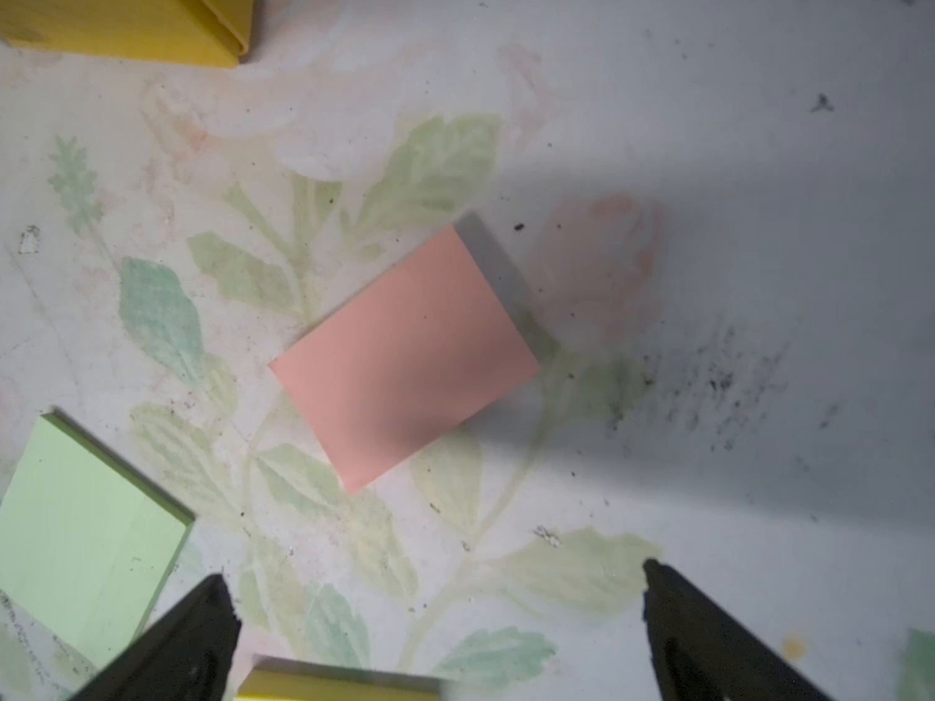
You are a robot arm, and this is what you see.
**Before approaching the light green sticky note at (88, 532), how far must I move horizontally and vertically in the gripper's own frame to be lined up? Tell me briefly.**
Move 144 mm to the left and 50 mm down.

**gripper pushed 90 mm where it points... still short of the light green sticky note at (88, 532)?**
no

